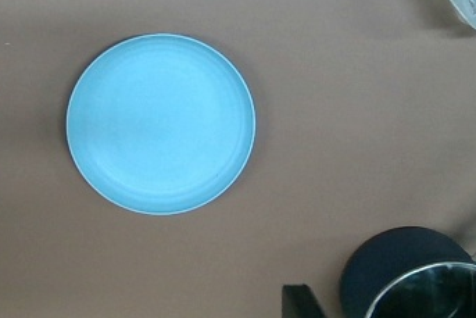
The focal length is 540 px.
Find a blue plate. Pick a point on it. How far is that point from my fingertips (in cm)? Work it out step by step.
Where the fingertips would meet: pixel (126, 293), depth ≈ 16.4 cm
Blue plate: pixel (160, 120), depth ≈ 58.7 cm
Forward = object depth − fingertip depth = 58.7 − 16.4 = 42.3 cm
Right of the fingertips ≈ 0.9 cm
Down from the fingertips ≈ -3.6 cm
Straight-line distance = √(forward² + right² + down²) = √(42.3² + 0.9² + (-3.6)²) = 42.5 cm
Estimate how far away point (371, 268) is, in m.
0.592
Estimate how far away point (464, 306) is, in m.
0.588
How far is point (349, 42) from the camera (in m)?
0.574
